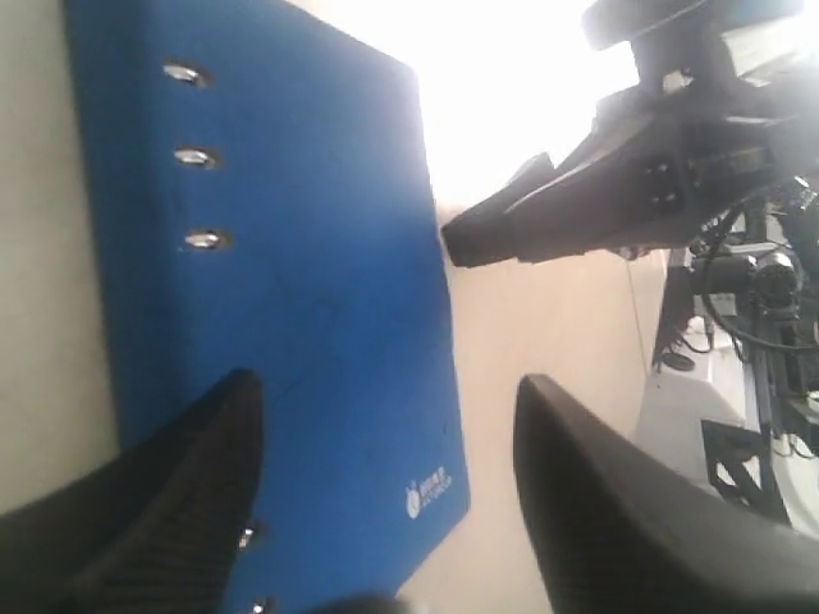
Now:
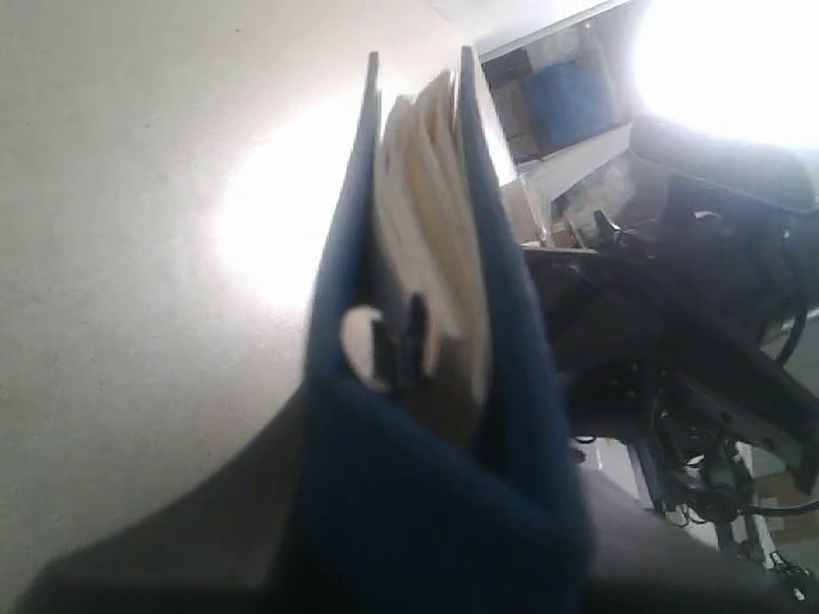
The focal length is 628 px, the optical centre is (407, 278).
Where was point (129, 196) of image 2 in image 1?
out of view
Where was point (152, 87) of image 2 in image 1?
out of view
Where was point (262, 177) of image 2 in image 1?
out of view
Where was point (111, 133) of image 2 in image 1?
out of view
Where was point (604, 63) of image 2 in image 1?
out of view
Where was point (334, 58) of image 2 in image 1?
out of view
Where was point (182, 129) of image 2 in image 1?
out of view
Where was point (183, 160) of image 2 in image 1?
out of view
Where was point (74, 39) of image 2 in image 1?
out of view
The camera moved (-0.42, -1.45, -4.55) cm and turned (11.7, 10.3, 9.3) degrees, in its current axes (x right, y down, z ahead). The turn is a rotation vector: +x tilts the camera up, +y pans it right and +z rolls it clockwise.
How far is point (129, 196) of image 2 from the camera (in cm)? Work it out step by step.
Same point in image 1: out of view, so can't triangulate
Depth by eye ≈ 23.4 cm
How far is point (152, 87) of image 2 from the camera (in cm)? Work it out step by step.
Same point in image 1: out of view, so can't triangulate
Depth by eye ≈ 27.1 cm
